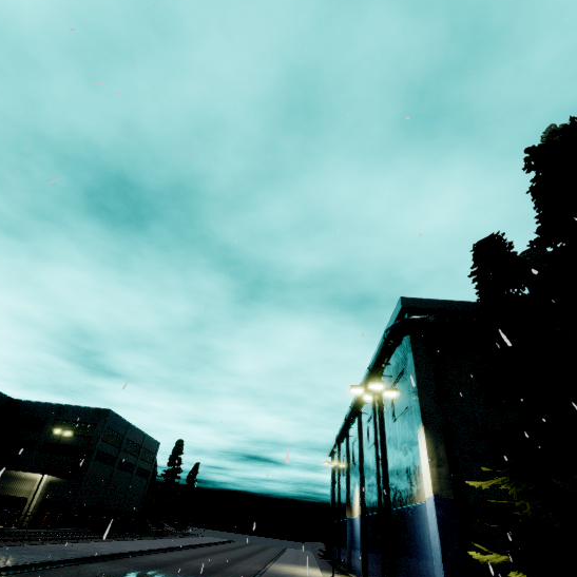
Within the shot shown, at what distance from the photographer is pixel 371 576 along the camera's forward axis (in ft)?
92.3

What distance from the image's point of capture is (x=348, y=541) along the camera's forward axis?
3869 centimetres

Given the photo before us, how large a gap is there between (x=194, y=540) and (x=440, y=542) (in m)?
54.3

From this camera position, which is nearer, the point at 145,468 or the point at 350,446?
the point at 350,446

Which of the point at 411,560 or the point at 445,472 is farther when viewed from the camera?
the point at 411,560

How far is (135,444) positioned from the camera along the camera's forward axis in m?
60.3

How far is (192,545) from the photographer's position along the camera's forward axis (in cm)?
4454

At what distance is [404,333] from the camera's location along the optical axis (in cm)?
2065

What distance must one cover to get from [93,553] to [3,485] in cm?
2320

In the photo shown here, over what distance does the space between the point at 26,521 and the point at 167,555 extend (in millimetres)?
17149

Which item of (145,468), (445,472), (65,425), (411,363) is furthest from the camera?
(145,468)

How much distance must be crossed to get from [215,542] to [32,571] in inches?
1908

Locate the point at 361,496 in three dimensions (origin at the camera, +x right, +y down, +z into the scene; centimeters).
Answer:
(700, 2045, 3284)

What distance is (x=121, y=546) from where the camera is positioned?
3132 centimetres

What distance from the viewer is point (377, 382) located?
1759cm

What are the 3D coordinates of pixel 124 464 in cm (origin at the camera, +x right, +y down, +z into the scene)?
(-2835, 3112, 5694)

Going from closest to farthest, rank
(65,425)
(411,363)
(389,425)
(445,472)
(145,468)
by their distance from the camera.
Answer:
1. (445,472)
2. (411,363)
3. (389,425)
4. (65,425)
5. (145,468)

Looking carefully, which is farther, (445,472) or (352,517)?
(352,517)

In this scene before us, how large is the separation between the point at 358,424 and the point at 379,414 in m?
10.1

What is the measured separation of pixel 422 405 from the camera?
1829 cm

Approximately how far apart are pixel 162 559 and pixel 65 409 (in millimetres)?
32610

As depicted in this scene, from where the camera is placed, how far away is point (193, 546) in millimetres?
44886

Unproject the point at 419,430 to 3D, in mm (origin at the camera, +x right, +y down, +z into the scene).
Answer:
(6875, 7702, 18084)
